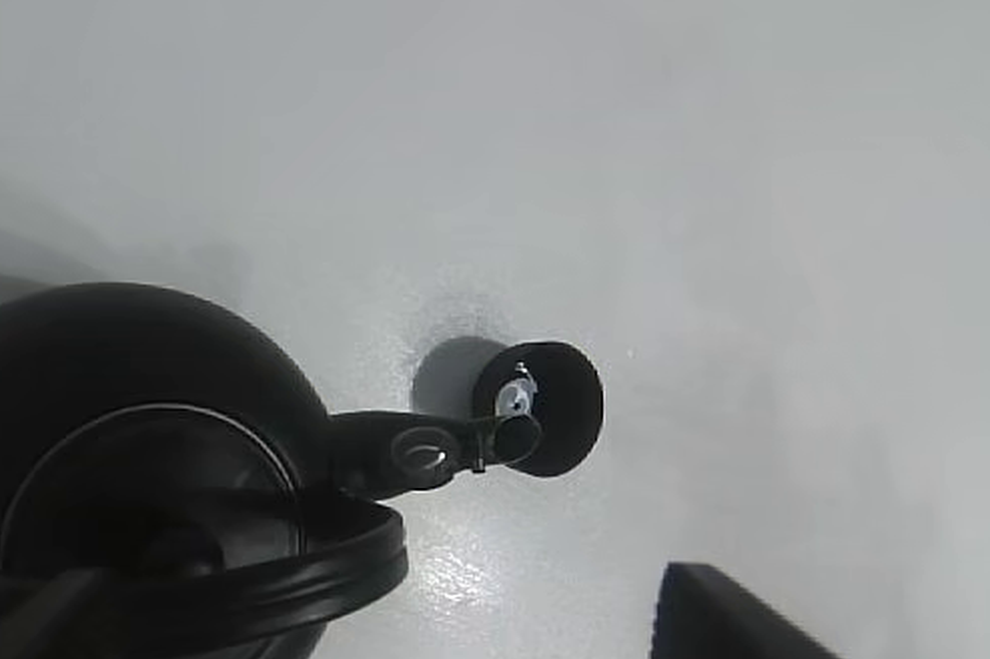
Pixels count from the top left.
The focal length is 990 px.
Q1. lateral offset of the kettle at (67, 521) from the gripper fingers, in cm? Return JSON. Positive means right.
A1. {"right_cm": -6.8}

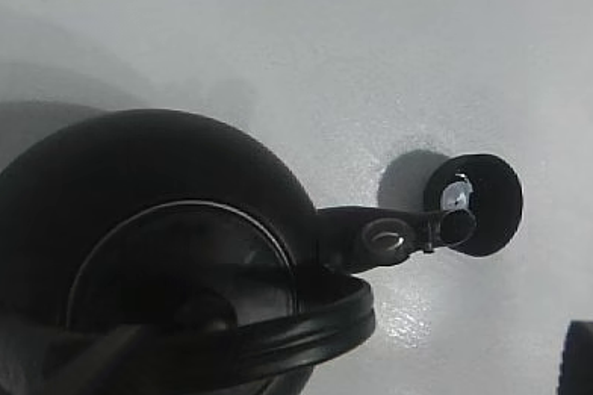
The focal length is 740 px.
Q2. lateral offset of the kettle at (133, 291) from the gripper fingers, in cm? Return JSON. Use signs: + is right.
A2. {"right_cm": -6.3}

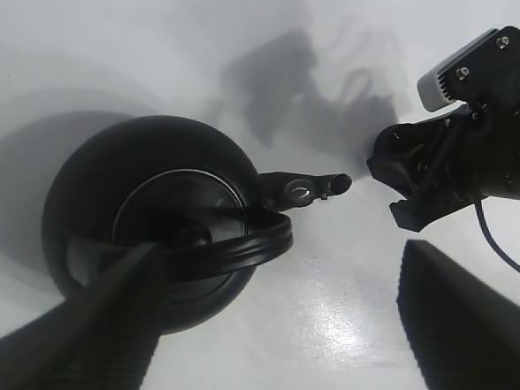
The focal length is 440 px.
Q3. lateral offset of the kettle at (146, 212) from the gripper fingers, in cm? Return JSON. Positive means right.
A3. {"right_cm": -6.9}

